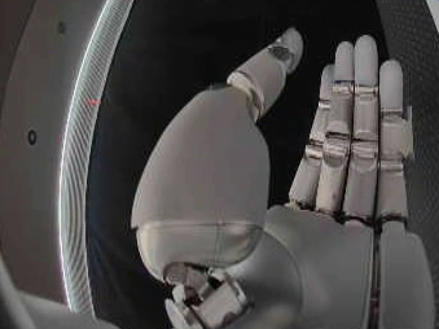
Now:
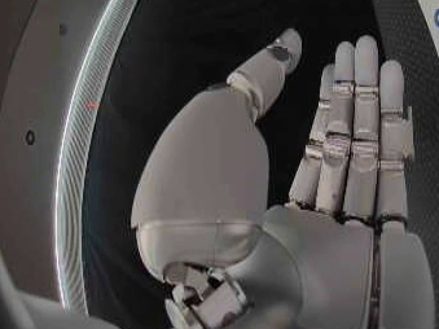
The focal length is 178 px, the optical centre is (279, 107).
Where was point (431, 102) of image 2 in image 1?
[432, 77]
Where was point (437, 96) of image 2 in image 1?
[437, 70]
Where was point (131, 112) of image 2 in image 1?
[133, 105]
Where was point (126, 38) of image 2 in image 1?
[126, 33]
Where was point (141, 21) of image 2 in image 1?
[141, 15]
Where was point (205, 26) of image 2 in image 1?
[204, 16]
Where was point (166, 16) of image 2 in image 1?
[165, 8]
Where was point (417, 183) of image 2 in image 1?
[419, 160]
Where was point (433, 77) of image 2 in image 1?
[432, 51]
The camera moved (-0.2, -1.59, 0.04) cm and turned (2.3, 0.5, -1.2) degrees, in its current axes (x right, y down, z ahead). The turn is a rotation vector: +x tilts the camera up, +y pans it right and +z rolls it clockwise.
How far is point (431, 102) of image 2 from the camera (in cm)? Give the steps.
Same point in image 1: (432, 77)
Lens distortion: too large to triangulate
Depth ≈ 19.1 cm
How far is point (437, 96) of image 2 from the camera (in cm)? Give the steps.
Same point in image 1: (437, 70)
Lens distortion: too large to triangulate
Depth ≈ 17.9 cm
